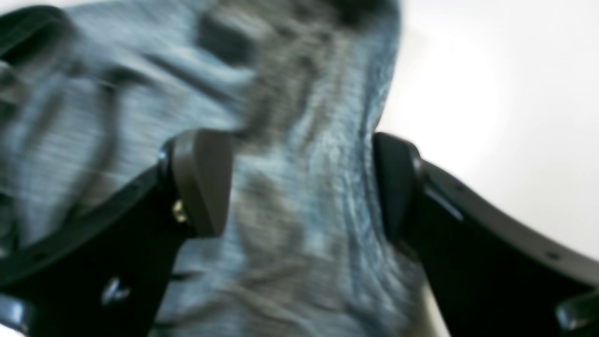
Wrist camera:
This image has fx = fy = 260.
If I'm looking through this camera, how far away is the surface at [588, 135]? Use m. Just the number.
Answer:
0.117
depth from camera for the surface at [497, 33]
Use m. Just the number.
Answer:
0.132
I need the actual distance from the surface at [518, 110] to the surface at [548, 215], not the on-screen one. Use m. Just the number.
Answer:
0.050
